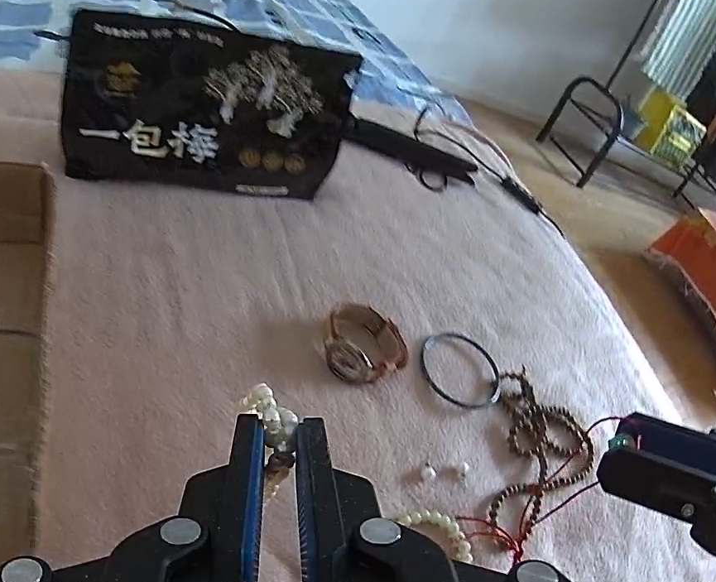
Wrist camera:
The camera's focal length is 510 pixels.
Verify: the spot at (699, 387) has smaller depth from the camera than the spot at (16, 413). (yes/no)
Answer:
no
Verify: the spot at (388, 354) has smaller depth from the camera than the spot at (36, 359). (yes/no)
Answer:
no
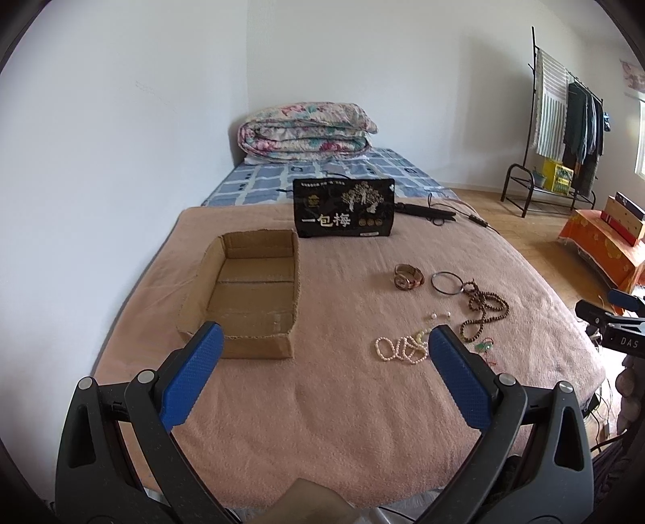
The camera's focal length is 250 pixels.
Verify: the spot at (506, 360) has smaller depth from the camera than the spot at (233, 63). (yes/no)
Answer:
yes
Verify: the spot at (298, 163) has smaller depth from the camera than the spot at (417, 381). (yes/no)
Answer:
no
